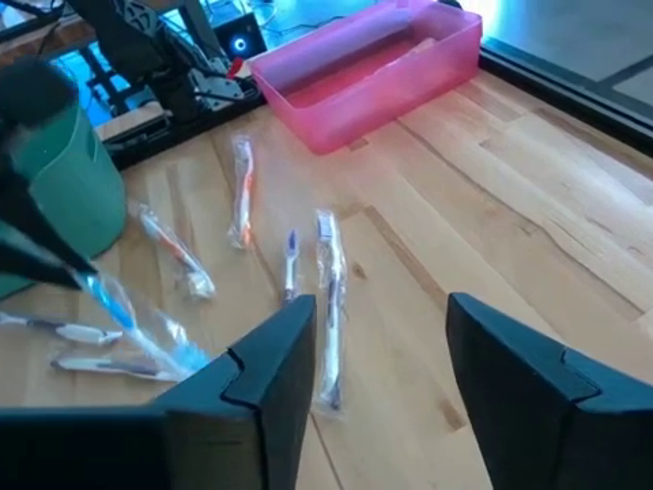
Check the distance from my fingertips to the green bin at (61, 158).
(a) 17.0 in (b) 11.6 in
a
